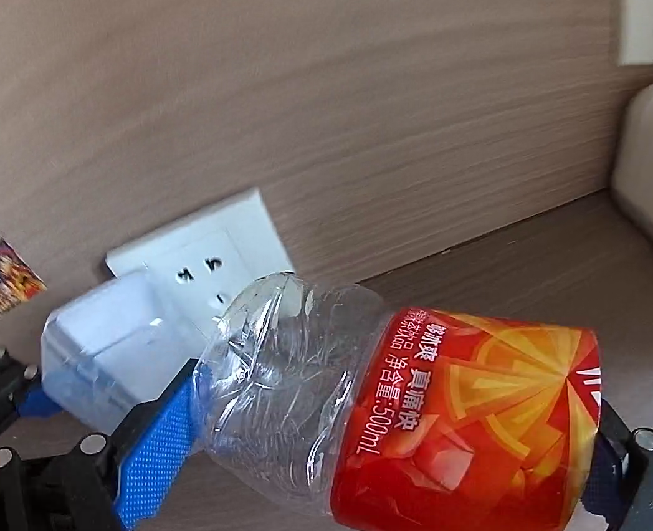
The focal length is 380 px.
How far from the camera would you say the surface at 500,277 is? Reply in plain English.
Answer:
It's about 208 mm away.
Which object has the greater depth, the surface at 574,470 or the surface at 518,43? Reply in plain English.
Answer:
The surface at 518,43, I'd say.
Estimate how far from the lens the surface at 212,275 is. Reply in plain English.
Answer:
Around 184 mm.
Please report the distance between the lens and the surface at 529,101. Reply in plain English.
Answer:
I'd estimate 162 mm.
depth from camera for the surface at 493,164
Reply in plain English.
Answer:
187 mm from the camera.
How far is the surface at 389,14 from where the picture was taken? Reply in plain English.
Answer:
I'd say 125 mm.
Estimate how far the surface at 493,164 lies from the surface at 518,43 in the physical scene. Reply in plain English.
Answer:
My estimate is 69 mm.
